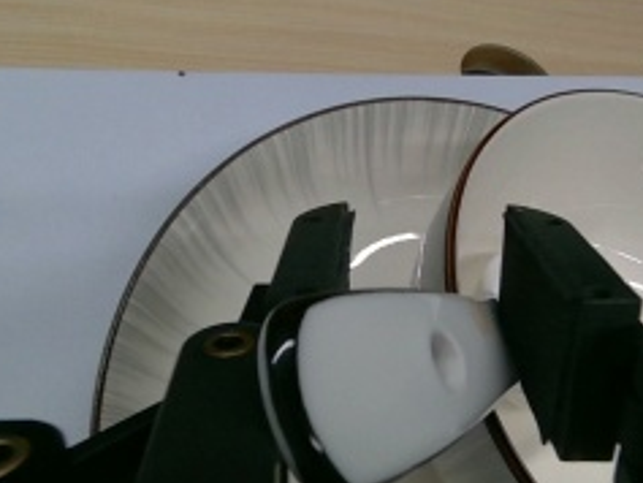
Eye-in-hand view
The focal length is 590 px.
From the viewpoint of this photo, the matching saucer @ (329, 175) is 17.2 cm away.
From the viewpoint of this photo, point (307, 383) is 6.3 cm away.
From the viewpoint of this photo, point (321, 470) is 6.1 cm away.
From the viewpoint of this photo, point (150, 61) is 23.4 cm away.
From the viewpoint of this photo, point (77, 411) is 14.7 cm away.
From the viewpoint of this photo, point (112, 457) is 6.6 cm away.
